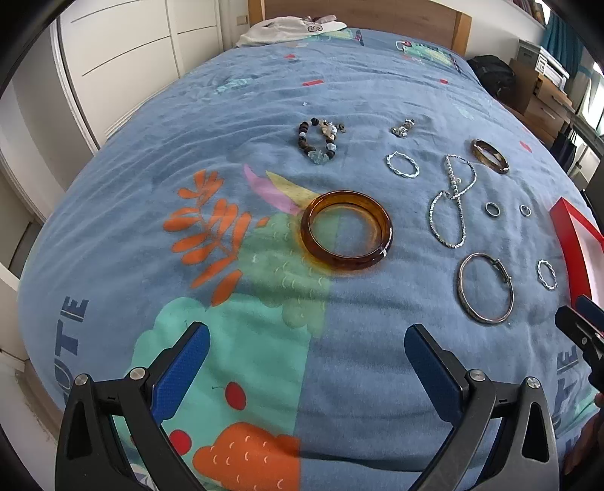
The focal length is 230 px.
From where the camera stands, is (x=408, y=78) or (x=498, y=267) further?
(x=408, y=78)

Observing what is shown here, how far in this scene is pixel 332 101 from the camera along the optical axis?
31.4 centimetres

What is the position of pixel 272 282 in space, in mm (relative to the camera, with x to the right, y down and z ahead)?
(-25, 18, 167)

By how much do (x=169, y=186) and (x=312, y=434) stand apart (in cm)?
27.5

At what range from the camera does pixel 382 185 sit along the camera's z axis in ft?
0.705

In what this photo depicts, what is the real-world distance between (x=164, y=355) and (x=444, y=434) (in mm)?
177

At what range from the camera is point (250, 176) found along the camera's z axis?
0.722 feet

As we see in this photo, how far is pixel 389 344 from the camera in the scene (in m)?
0.142

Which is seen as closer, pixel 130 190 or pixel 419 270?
pixel 419 270

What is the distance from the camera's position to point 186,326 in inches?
6.09

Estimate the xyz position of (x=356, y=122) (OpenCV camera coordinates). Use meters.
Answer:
(0.068, -0.186, 0.276)

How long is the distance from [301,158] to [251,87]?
292 millimetres

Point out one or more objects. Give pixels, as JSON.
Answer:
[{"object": "beaded bracelet", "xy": [321, 141]}, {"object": "translucent amber bangle", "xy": [346, 230]}, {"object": "box", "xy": [570, 230]}]

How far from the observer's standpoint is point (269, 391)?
0.130 m

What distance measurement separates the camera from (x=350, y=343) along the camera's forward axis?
144 mm

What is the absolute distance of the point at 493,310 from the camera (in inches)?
5.91

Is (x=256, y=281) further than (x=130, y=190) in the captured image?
No

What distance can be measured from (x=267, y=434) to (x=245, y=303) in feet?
0.310
